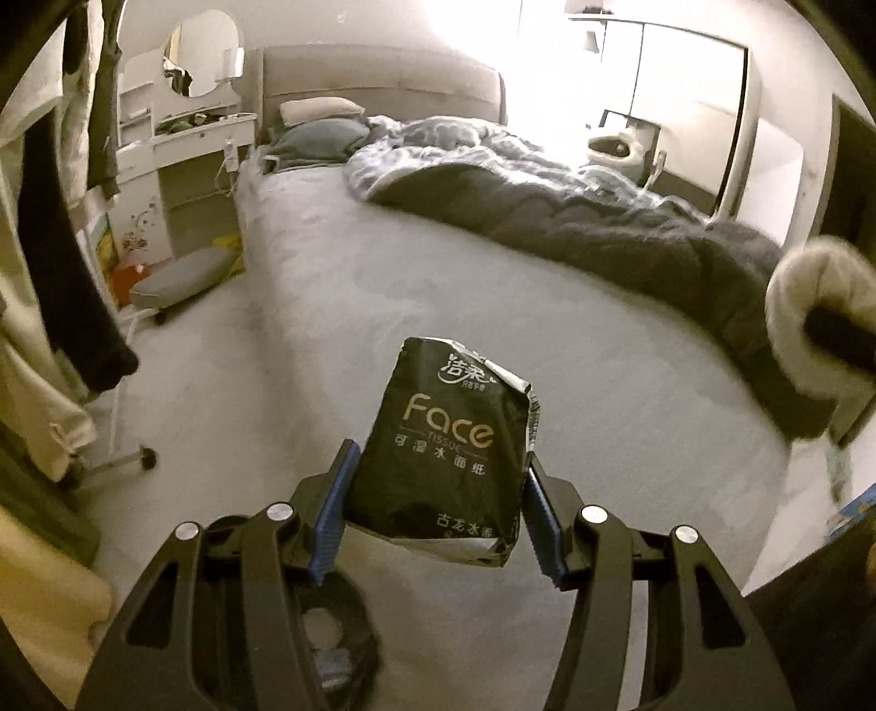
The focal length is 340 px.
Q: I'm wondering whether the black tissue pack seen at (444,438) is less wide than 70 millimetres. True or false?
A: true
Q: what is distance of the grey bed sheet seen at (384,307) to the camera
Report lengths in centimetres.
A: approx. 32.4 centimetres
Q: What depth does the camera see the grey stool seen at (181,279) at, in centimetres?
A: approx. 97.0 centimetres
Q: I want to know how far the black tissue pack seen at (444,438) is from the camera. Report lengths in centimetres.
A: approx. 10.3 centimetres
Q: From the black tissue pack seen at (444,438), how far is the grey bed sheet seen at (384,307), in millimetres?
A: approx. 240 millimetres
